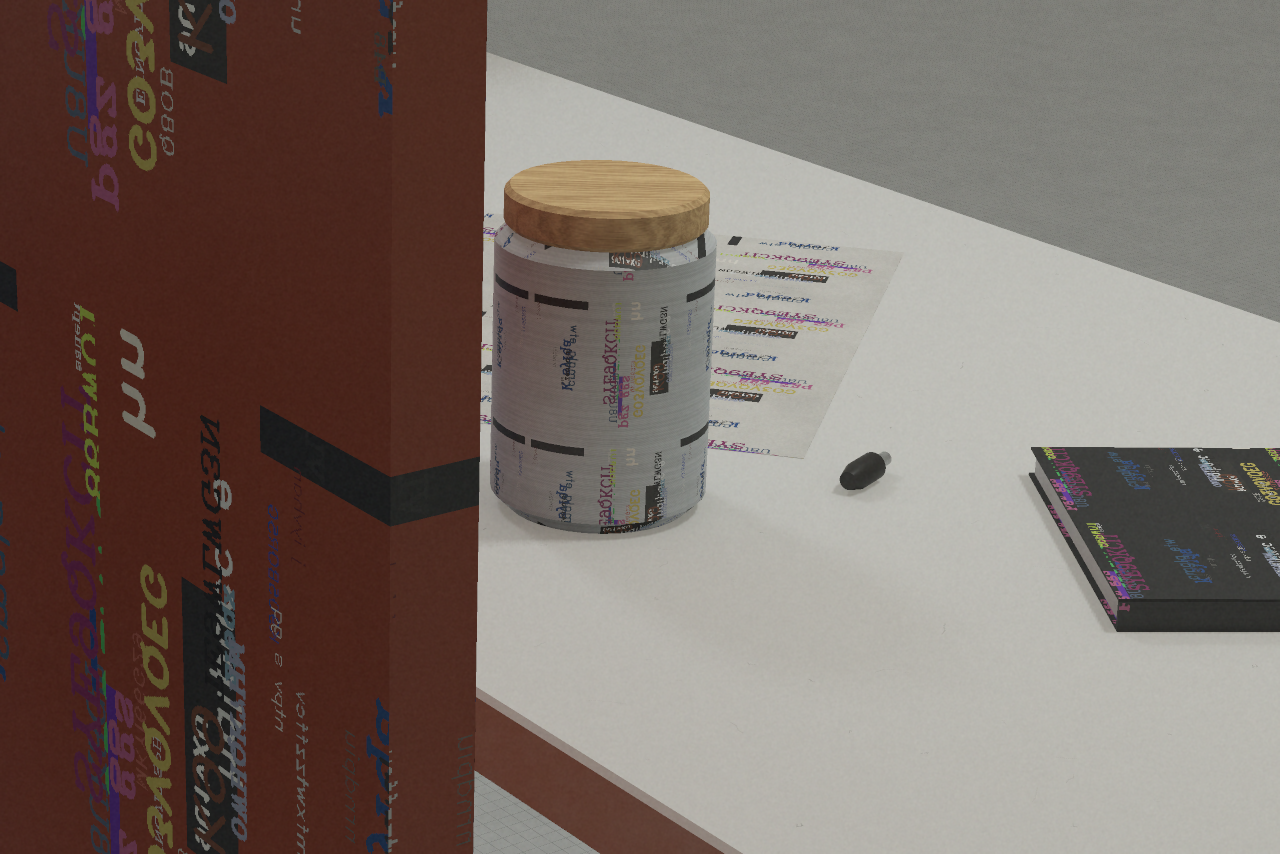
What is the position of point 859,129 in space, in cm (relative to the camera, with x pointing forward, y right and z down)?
(462.9, 35.2, -47.6)

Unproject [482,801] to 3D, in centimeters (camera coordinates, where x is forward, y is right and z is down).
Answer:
(241.8, -13.2, 31.3)

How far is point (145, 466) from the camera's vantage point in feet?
2.006

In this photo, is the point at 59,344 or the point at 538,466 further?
the point at 538,466

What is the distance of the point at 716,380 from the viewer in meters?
1.218

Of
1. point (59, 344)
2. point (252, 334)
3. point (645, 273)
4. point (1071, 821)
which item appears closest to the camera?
point (252, 334)

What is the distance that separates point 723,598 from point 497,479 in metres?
0.111

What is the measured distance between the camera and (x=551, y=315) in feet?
3.356

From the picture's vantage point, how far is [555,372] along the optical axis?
1.029 m

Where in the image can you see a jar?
(602,345)

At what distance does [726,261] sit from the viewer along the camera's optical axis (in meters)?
1.382

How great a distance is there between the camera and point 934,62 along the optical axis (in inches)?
200.95

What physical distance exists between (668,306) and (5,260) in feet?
1.334

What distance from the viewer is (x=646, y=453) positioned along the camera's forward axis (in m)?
1.040

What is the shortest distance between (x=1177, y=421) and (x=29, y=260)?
2.159 feet

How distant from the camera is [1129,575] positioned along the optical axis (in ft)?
3.291

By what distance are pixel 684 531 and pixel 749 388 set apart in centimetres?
16.3
